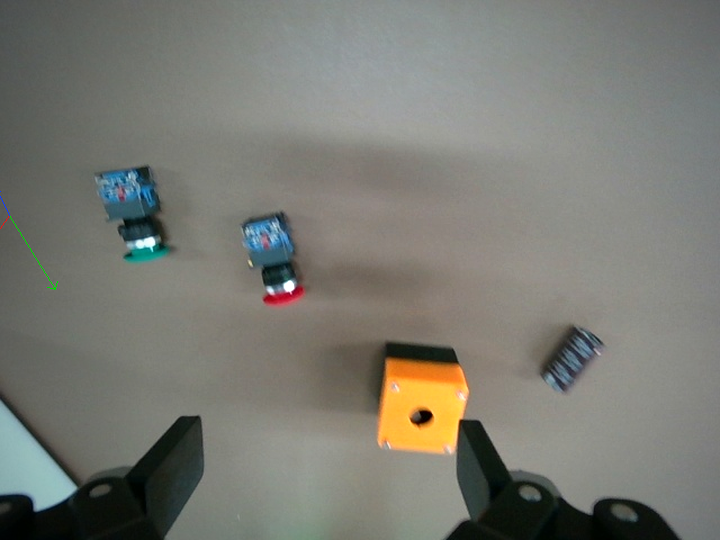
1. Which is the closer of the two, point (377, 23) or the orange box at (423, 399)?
Point (377, 23).
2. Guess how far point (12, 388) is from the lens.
46.6 centimetres.
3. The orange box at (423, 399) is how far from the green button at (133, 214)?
29.4 centimetres.
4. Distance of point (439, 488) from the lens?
51.7 centimetres.
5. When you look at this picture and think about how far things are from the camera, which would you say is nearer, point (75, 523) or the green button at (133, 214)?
Point (75, 523).
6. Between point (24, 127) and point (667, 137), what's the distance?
53.4 centimetres.
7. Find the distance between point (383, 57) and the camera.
33.6 centimetres.
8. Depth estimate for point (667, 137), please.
35.6 centimetres.
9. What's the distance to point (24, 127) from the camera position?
35.9 centimetres.
